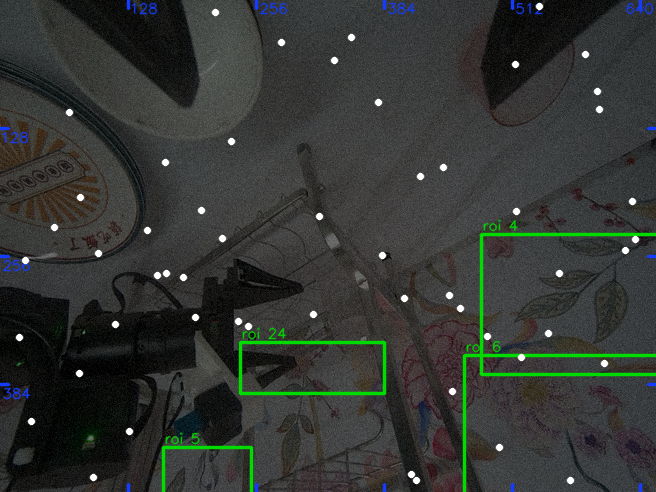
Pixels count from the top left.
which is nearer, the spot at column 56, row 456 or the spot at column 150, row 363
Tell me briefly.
Looks like the spot at column 56, row 456.
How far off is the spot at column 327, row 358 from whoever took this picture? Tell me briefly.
I'd estimate 58.7 cm.
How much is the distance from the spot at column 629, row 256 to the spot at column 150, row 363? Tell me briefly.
It's about 61.3 cm.
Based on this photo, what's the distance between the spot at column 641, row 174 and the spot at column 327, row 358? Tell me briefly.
The distance is about 60.7 cm.
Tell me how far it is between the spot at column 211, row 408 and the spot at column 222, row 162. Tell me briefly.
I'd say 24.1 cm.
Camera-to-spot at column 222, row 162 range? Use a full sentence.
The camera is 34.5 cm from the spot at column 222, row 162.
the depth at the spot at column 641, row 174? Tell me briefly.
Close to 43.9 cm.
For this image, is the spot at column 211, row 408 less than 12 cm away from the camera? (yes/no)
No
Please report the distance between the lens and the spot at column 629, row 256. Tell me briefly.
Estimated at 39.7 cm.
